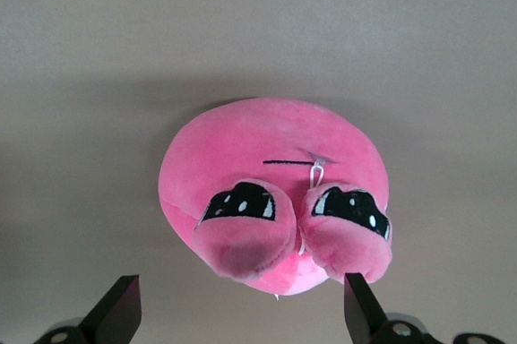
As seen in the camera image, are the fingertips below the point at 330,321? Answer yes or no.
no

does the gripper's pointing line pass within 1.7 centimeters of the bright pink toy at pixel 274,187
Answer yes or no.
no

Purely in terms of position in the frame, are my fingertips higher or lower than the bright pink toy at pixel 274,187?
lower

